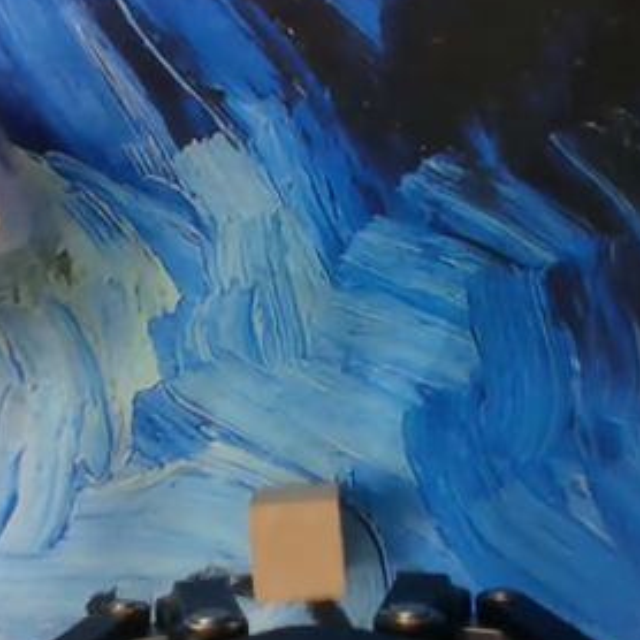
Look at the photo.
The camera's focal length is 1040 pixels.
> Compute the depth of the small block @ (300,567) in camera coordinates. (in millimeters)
319 millimeters
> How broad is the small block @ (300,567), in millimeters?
28 millimeters
